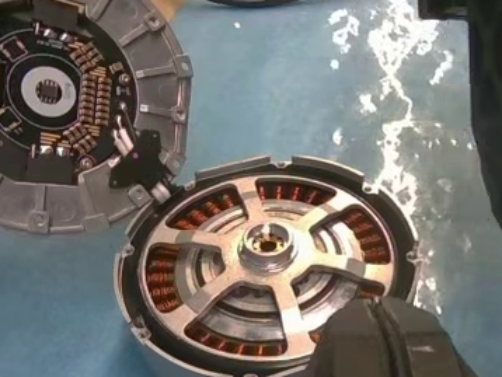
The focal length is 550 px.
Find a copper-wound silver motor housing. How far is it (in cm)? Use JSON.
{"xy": [233, 276], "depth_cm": 16.1}
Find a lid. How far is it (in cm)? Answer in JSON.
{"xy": [21, 52], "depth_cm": 17.0}
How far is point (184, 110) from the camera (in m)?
0.19
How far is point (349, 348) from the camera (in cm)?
7.7
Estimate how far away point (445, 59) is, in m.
0.31
